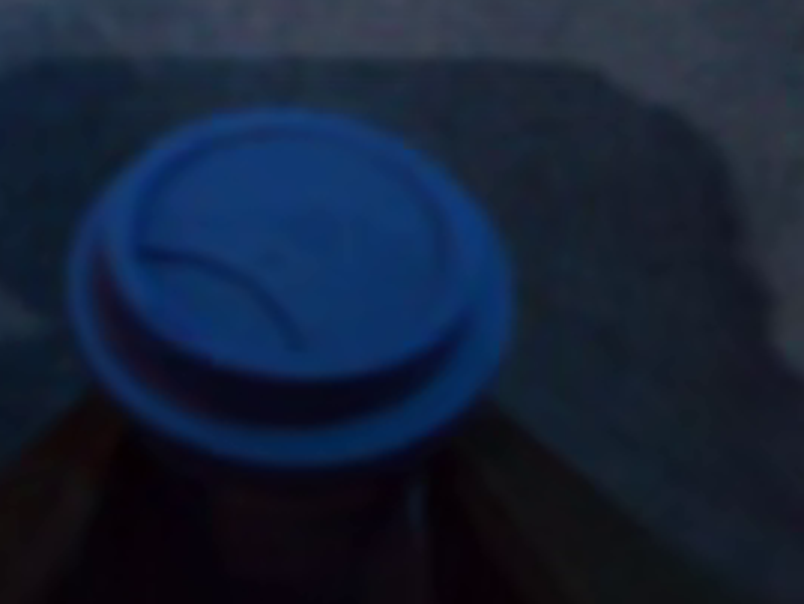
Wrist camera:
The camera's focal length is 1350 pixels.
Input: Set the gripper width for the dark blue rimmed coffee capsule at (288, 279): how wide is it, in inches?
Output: I'd put it at 1.3 inches.
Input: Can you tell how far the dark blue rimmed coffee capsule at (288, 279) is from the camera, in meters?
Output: Estimated at 0.099 meters.
